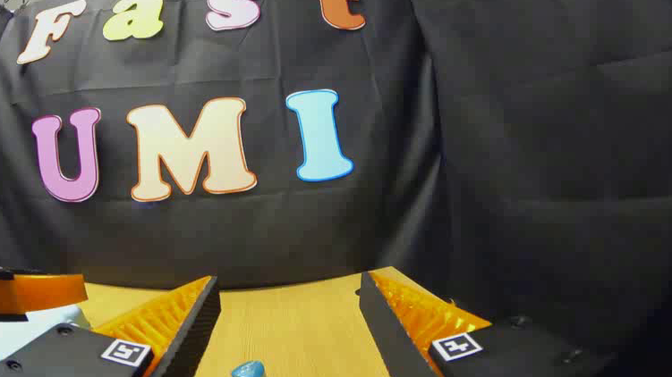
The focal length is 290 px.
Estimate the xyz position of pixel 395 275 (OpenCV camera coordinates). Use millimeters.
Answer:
(195, 319, 881)

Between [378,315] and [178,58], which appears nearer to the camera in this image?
[378,315]

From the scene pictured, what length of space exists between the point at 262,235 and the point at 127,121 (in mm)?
576

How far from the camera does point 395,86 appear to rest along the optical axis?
0.972 metres

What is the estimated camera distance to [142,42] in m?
0.702

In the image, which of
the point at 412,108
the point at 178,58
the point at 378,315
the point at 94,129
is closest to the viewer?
the point at 378,315

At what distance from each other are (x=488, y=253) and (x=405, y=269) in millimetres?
303

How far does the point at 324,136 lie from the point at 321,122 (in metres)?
0.050

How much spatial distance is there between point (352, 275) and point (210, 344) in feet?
1.732

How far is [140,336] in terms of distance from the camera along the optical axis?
0.079m

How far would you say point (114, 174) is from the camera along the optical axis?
0.673 m

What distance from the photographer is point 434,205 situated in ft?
3.323

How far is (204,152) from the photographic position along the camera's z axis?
770mm

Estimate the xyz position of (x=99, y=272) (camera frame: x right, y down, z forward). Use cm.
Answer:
(-74.6, 35.0, 67.5)

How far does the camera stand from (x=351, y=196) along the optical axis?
0.911m

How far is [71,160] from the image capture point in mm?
620

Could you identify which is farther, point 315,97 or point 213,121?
point 315,97

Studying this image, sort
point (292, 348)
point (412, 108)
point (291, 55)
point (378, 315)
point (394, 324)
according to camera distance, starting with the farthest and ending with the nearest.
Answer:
1. point (412, 108)
2. point (291, 55)
3. point (292, 348)
4. point (378, 315)
5. point (394, 324)

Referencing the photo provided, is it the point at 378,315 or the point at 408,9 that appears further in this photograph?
the point at 408,9

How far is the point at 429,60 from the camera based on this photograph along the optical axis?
1.020m

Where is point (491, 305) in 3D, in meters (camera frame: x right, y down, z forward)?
(0.561, 0.482, 0.832)

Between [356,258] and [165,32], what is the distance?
1.104 meters

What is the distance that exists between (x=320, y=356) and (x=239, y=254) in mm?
435
